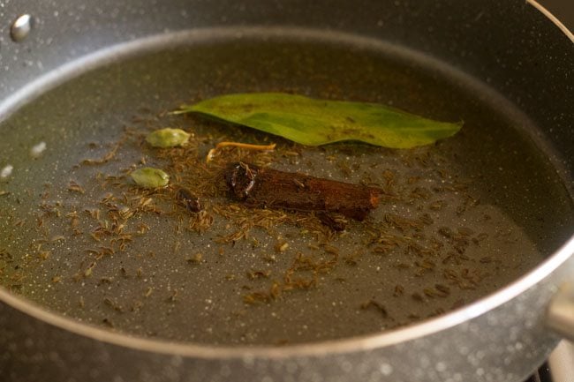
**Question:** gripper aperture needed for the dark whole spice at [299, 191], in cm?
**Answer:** around 1.2 cm

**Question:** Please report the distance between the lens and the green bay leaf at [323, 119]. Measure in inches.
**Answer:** around 14.3 in

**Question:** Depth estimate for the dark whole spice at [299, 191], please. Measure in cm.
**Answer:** around 33.0 cm

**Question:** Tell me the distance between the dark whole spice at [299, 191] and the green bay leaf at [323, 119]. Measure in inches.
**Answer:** around 1.7 in

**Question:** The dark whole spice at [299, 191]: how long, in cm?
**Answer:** around 5.1 cm

